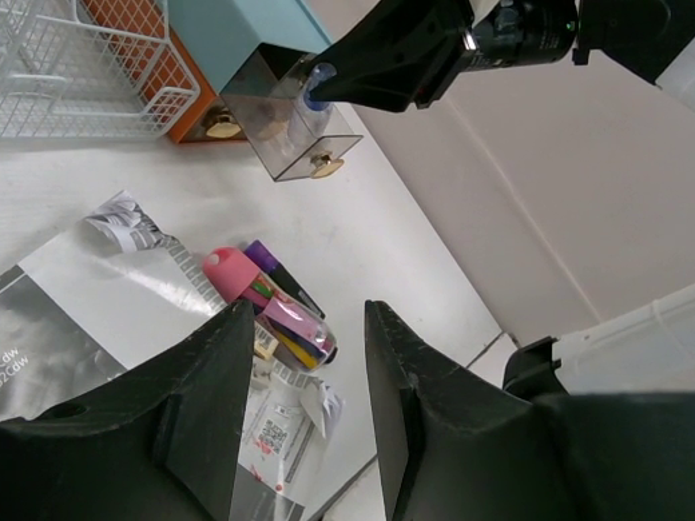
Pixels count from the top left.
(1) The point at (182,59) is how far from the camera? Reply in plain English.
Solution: Maybe 48.3 centimetres.
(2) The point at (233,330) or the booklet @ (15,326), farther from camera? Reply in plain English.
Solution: the booklet @ (15,326)
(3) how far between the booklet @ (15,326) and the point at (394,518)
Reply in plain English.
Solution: ~30.2 centimetres
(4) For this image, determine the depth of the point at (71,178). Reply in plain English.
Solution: I'd estimate 40.9 centimetres.
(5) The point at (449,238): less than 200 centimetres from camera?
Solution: Yes.
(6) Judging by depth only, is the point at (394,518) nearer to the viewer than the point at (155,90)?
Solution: Yes.
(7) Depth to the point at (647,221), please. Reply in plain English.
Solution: It's 75.9 centimetres away.
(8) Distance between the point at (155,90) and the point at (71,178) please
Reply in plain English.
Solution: Looks like 15.1 centimetres.
